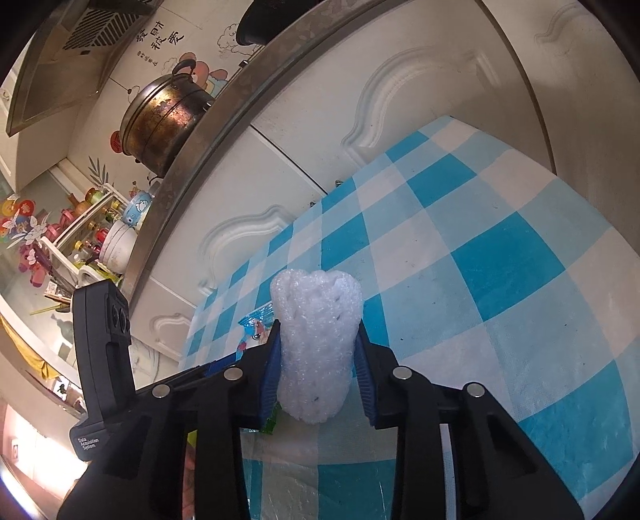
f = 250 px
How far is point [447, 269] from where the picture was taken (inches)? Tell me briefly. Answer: Close to 5.5 in.
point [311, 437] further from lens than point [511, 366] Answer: yes
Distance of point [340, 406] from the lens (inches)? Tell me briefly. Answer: 5.0 in from the camera.
